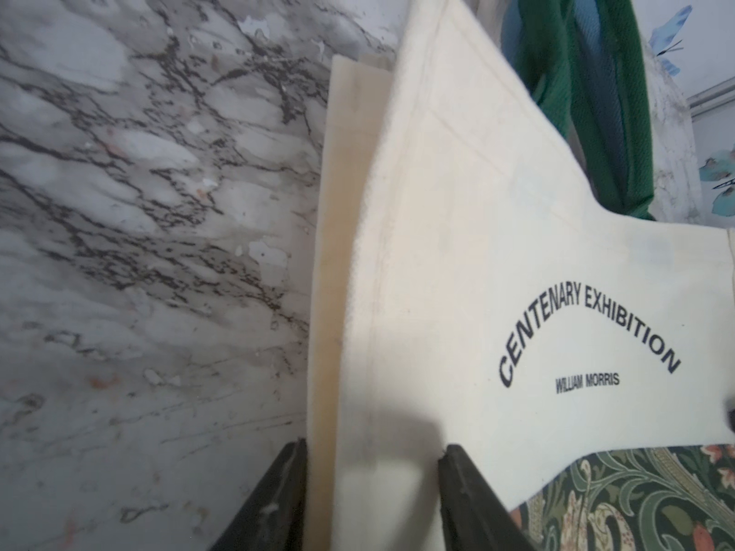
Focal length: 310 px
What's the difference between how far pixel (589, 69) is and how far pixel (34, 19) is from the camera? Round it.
Approx. 15 cm.
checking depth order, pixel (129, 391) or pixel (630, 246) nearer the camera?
Pixel (129, 391).
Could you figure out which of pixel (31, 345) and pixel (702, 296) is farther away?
Pixel (702, 296).
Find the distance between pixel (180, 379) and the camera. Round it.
Approx. 10 cm.
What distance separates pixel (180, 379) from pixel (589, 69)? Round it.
Approx. 33 cm.
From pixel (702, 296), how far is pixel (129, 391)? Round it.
Approx. 33 cm.
